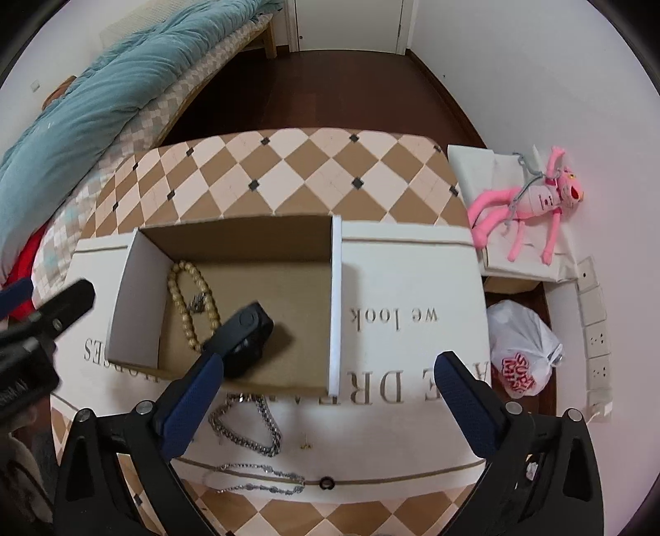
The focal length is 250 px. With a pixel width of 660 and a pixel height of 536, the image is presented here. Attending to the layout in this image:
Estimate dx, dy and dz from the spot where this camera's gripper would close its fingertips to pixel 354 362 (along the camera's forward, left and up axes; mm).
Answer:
(74, -21, -32)

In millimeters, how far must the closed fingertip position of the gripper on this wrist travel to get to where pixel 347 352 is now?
82

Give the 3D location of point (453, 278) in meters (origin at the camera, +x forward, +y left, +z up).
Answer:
(0.229, -0.123, 0.002)

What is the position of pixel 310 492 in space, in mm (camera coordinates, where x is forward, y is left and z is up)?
(160, 15, -180)

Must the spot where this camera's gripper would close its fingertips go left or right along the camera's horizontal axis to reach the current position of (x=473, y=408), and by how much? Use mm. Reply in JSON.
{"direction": "right", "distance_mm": 49}

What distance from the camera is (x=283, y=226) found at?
0.18 m

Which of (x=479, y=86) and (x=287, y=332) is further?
(x=479, y=86)

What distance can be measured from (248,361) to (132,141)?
52.1 cm

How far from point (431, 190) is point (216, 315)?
0.27 m

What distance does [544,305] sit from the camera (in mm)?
583

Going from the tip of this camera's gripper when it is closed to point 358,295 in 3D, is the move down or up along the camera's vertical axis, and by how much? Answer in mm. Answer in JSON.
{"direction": "up", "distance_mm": 23}

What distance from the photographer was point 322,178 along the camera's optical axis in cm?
27.3

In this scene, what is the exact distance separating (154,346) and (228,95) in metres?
1.54

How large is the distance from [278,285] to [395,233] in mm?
125

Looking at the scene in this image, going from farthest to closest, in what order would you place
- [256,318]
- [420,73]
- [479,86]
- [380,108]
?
[420,73]
[380,108]
[479,86]
[256,318]

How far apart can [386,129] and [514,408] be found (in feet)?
3.81

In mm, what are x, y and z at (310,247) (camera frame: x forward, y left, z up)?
(211, 14, 27)

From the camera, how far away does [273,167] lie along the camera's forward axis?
0.28 metres

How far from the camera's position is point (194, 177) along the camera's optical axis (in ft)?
0.93

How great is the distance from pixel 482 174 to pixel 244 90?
53.10 inches

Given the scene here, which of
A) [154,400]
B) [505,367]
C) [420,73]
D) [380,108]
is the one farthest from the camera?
[420,73]

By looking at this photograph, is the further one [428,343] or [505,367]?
[505,367]

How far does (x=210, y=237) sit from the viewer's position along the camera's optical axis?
0.634 ft

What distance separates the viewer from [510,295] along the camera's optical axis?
0.63 m

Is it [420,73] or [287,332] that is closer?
[287,332]

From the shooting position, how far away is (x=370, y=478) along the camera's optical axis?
16.4 cm

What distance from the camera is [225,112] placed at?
1.04 metres
